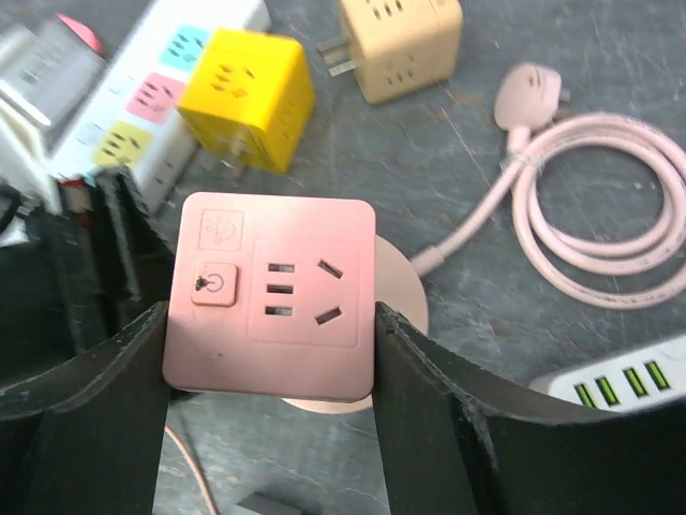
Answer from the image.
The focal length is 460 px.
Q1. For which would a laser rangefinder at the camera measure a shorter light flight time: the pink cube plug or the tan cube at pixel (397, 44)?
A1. the pink cube plug

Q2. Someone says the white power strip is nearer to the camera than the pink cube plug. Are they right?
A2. no

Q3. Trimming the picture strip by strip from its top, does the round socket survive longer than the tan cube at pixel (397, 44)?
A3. yes

